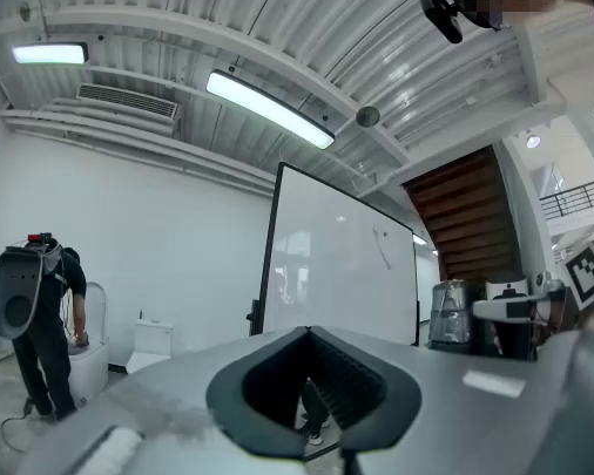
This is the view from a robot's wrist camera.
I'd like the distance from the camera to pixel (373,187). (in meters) 2.16
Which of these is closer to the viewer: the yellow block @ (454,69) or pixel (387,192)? Yellow block not visible.
